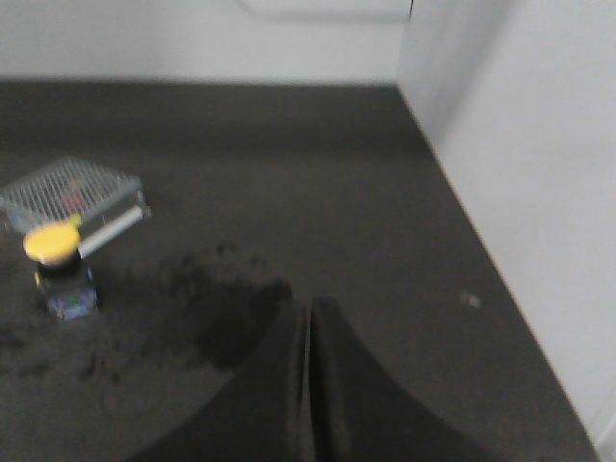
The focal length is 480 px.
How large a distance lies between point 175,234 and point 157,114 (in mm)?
329

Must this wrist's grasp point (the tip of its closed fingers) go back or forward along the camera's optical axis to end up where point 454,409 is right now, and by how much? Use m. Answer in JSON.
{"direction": "forward", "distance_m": 0.220}

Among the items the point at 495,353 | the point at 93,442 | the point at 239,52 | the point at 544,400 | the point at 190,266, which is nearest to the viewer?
the point at 93,442

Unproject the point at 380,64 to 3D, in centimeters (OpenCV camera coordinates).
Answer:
(13.6, -28.2, 89.2)

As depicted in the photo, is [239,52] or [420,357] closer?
[420,357]

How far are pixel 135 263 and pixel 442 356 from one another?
29.2 centimetres

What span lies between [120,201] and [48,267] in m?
0.132

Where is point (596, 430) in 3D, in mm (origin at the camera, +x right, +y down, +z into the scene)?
(190, 142, 317)

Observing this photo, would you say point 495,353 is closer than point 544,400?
No

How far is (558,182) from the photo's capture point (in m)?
0.367

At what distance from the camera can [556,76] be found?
371 mm

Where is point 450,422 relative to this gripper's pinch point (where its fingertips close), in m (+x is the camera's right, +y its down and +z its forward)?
(0.099, 0.113, 0.212)

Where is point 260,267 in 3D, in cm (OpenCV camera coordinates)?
(-4.6, 5.0, 46.0)

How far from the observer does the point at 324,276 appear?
450mm

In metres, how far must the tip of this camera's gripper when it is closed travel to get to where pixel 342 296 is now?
0.314

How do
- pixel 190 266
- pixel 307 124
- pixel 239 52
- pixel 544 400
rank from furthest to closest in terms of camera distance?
pixel 239 52, pixel 307 124, pixel 190 266, pixel 544 400

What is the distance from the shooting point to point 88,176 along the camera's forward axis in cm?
51.6

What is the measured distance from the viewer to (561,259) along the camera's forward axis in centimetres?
36.1

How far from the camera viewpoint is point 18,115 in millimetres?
739

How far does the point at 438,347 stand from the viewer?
1.262 ft

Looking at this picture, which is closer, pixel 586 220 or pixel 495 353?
pixel 586 220

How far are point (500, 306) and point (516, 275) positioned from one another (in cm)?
3.2

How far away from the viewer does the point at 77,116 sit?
73.9 cm

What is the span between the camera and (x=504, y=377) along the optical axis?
14.27 inches

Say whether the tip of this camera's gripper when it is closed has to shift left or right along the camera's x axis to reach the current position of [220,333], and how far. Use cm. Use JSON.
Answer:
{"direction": "left", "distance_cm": 7.2}

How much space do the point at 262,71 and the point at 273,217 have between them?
456mm

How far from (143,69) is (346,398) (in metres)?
0.919
